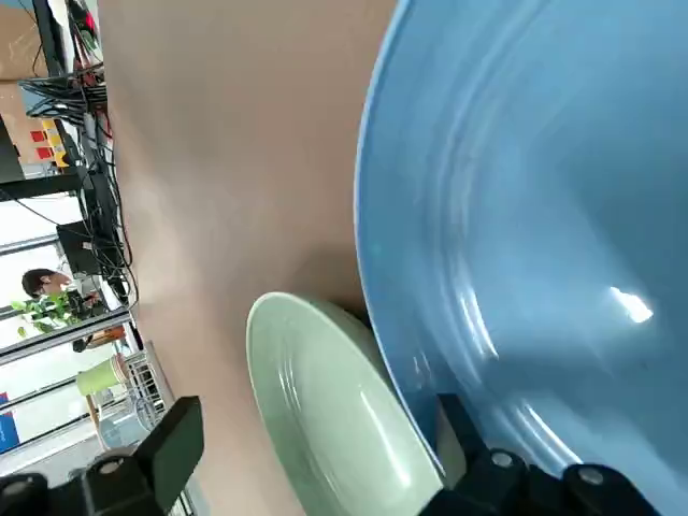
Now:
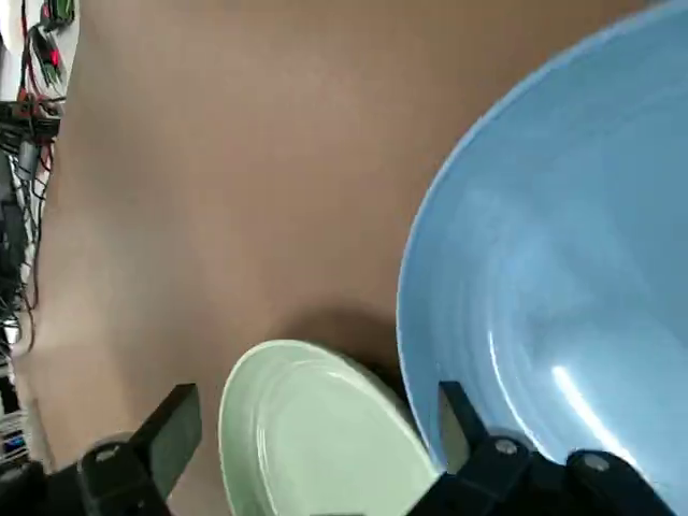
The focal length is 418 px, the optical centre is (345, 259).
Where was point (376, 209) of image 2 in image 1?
[348, 131]
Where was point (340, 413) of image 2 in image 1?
[348, 360]
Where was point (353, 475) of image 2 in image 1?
[368, 422]
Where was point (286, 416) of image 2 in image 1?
[307, 362]
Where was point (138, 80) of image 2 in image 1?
[141, 27]
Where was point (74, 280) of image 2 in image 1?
[147, 237]
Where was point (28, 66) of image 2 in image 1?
[75, 35]
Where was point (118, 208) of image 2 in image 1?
[158, 165]
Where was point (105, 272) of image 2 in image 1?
[164, 228]
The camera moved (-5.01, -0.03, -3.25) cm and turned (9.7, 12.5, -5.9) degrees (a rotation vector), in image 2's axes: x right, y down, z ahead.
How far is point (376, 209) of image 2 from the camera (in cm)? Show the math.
In image 1: (348, 131)
Lens distortion: small
Without the rotation = (348, 131) rotated by (-9.7, -12.5, 5.9) degrees = (266, 200)
Disparity in x = 266 - 376 = -110 px
Pixels from centre = 266 - 345 = -79 px
Depth = (focal length * move right - pixels from centre * move ahead) / disparity = (418 * (-5.01) - (-79) * (-3.25)) / (-110) = (-2094.18 - 256.75) / (-110) = -2350.93 / (-110) = 21.4 cm
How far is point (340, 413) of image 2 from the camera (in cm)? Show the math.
In image 1: (348, 360)
Lens distortion: small
Without the rotation = (348, 360) rotated by (-9.7, -12.5, 5.9) degrees = (237, 438)
Disparity in x = 237 - 340 = -103 px
Pixels from centre = 237 - 345 = -108 px
Depth = (focal length * move right - pixels from centre * move ahead) / disparity = (418 * (-5.01) - (-108) * (-3.25)) / (-103) = (-2094.18 - 351) / (-103) = -2445.18 / (-103) = 23.7 cm
